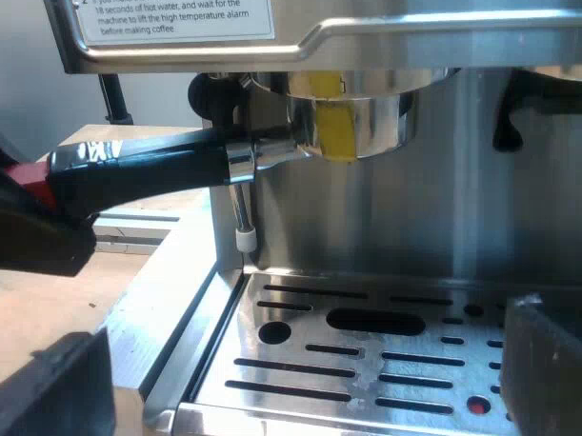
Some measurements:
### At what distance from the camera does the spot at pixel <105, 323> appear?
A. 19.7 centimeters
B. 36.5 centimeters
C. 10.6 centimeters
B. 36.5 centimeters

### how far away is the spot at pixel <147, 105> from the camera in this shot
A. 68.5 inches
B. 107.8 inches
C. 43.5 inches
C. 43.5 inches

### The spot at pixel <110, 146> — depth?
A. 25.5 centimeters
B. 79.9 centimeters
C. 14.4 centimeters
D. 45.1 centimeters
A. 25.5 centimeters

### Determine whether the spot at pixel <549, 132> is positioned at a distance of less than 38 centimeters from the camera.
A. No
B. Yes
B. Yes

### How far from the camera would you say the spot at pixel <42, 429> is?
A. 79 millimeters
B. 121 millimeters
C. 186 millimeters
A. 79 millimeters

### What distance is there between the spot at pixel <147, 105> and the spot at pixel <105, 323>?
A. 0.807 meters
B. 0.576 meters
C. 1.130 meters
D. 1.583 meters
A. 0.807 meters

